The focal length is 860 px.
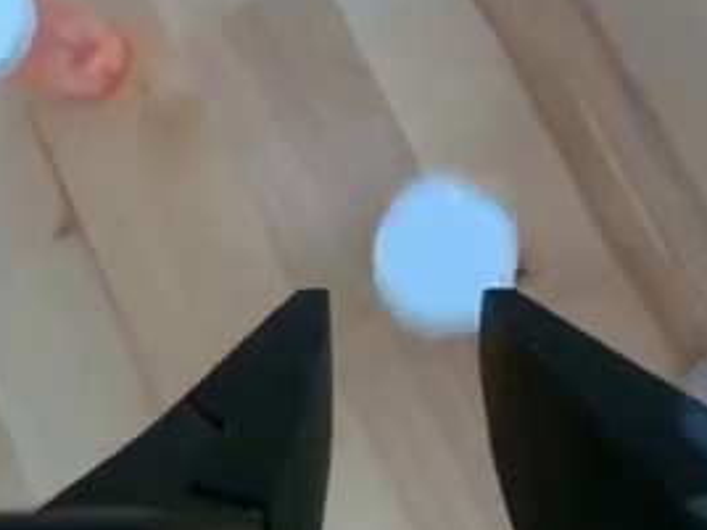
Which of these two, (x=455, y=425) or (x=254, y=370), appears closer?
(x=254, y=370)

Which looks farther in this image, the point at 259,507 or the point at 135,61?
the point at 135,61

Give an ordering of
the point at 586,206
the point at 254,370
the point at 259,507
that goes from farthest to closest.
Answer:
1. the point at 586,206
2. the point at 254,370
3. the point at 259,507

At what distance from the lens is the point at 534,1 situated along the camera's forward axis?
20.7 centimetres

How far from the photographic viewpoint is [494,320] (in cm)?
10.6

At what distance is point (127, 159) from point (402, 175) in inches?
2.87

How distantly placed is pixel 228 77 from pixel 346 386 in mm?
85

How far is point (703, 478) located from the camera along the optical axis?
2.53 inches

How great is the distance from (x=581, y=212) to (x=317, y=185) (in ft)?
0.217

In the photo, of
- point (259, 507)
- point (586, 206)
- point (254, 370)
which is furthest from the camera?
point (586, 206)

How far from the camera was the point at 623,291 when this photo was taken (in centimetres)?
21.0

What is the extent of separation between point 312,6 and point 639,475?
171 mm

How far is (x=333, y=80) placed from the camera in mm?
215

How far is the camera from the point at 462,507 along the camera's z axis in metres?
0.220

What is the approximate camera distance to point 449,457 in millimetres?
219

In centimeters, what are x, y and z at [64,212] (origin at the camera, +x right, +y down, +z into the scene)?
(-7.8, -1.4, 22.8)

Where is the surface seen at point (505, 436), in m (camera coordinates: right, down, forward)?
(0.018, 0.020, 0.102)

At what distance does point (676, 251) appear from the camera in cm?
20.7

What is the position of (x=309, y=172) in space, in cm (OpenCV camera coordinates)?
(-1.1, -2.4, 21.8)

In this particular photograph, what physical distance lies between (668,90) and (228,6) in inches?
4.44

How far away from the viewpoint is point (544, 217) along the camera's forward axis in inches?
8.31

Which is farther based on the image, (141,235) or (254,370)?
(141,235)

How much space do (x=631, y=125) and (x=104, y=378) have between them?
15.1cm
